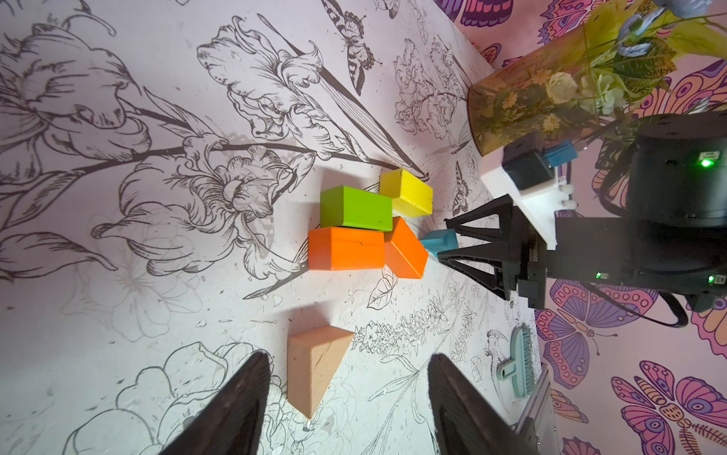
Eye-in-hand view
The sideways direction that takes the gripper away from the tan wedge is right.
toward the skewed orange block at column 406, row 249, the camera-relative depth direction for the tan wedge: farther
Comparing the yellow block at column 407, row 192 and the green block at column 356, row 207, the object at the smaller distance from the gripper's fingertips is the green block.
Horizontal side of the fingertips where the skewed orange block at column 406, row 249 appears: right
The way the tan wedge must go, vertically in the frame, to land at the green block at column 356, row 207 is up.
